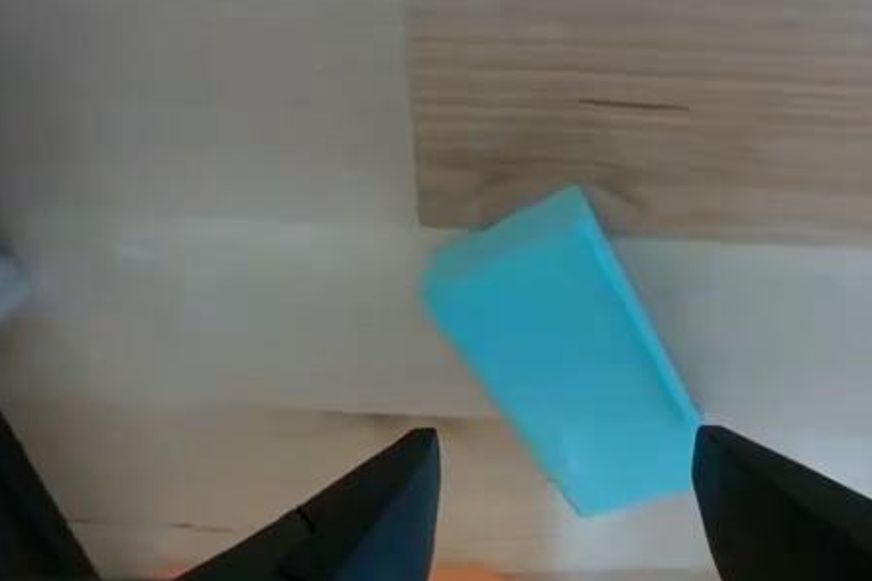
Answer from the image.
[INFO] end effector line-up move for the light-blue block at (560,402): Left by 0.0 inches / up by 0.2 inches
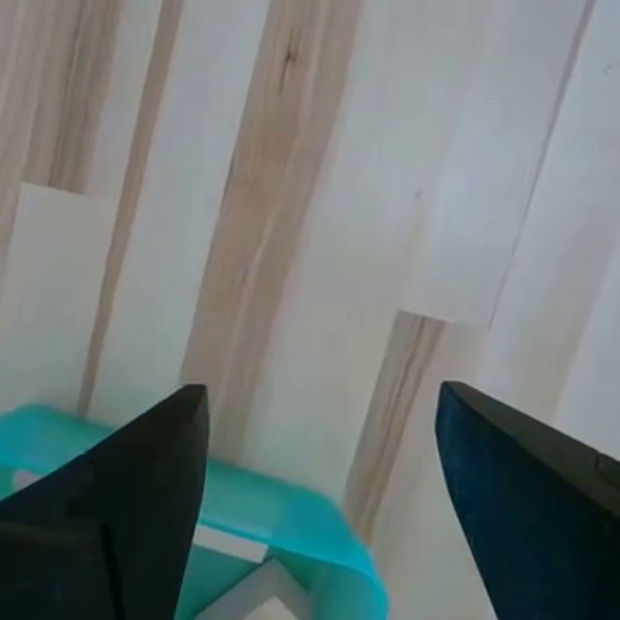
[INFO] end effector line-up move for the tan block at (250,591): Left by 0.8 inches / down by 6.2 inches
